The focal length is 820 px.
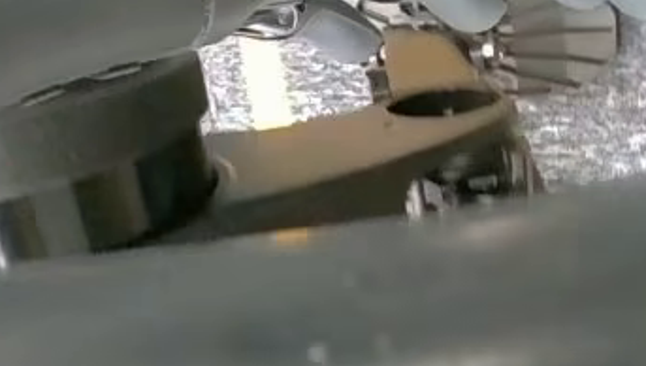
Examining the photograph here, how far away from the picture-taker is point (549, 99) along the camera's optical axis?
26.17 inches

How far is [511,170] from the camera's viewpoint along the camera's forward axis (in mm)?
299

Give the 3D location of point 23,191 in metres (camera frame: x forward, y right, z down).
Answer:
(0.190, -0.065, 0.002)

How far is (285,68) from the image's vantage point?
0.80 meters

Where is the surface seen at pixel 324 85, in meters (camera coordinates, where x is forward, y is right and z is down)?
(0.784, 0.005, -0.092)

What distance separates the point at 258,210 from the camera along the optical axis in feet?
0.75

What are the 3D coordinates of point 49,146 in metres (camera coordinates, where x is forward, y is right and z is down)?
(0.189, -0.059, -0.008)

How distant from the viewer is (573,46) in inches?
24.87

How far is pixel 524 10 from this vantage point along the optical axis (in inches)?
25.19

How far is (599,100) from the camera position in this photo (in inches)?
25.40

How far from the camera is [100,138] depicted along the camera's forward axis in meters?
0.20

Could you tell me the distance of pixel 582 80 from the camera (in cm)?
63.8
